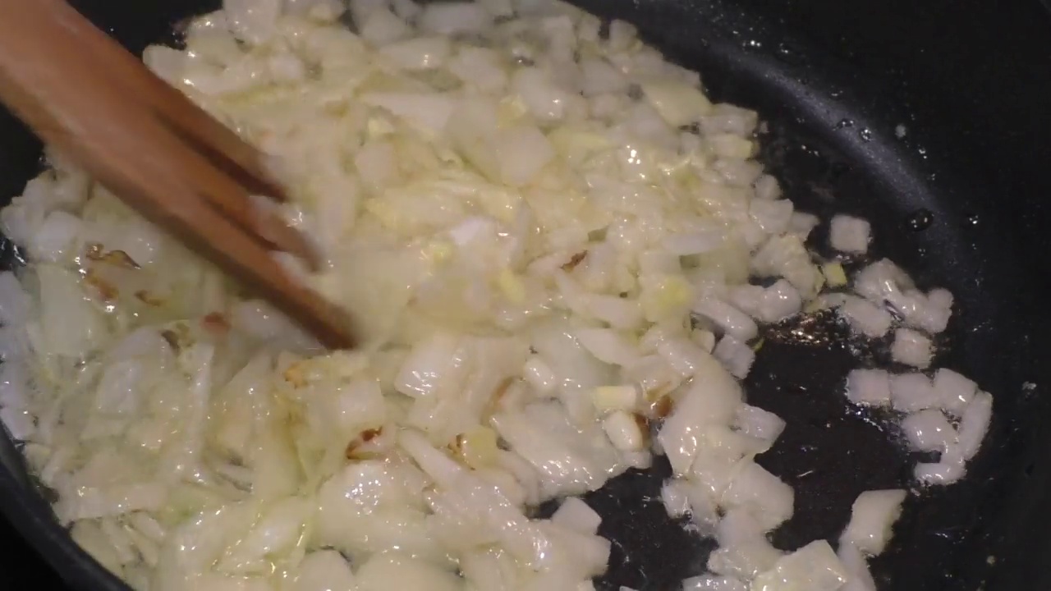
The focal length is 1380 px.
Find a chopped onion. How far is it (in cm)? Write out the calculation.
Location: (975, 423)
Edge pixels: (964, 459), (984, 392)
Size in the image = sqrt((984 - 964)**2 + (459 - 392)**2) = 70 px
Real size ~ 1.3 cm
Depth = focal length * real size / size in the image = 1380 * 1.3 / 70 = 25.6 cm
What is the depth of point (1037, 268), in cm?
27.3
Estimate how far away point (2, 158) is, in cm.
26.8
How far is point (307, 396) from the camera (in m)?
0.24
